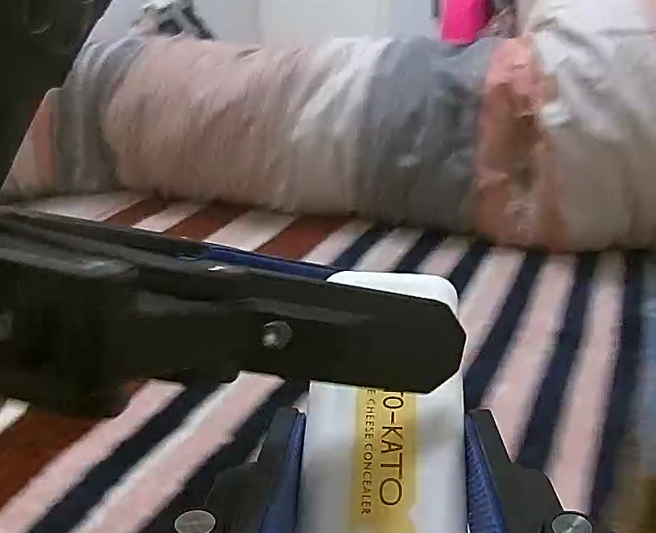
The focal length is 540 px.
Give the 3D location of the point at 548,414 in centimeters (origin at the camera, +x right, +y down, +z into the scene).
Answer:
(17.8, 12.1, 39.8)

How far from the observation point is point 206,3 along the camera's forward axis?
9.558 ft

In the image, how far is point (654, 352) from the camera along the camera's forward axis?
450mm

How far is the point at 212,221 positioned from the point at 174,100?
187 millimetres

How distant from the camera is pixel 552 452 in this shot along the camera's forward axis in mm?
360

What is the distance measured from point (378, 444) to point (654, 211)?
0.580m

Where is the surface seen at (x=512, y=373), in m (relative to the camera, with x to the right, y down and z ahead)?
(0.163, 0.094, 0.449)

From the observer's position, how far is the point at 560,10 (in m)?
0.566

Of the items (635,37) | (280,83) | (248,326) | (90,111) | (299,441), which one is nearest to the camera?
(248,326)

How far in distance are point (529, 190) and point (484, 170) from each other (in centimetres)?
6.0

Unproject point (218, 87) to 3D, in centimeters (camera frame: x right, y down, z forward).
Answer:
(-15.7, -25.2, 71.7)

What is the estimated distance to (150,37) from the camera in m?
0.804

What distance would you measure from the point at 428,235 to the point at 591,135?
26.0 centimetres

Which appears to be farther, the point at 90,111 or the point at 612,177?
the point at 90,111

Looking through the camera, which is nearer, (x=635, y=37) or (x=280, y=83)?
(x=635, y=37)

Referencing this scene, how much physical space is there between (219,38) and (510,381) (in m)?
3.158

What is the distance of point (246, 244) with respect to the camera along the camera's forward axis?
2.292ft

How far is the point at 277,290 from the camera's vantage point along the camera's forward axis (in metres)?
0.086

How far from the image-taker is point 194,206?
81.4 centimetres

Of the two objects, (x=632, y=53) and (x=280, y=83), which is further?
(x=280, y=83)

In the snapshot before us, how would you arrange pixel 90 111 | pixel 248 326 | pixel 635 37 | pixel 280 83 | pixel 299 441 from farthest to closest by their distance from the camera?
pixel 90 111, pixel 280 83, pixel 635 37, pixel 299 441, pixel 248 326

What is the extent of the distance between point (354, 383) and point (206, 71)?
737 millimetres

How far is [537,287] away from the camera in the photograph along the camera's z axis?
0.576 meters
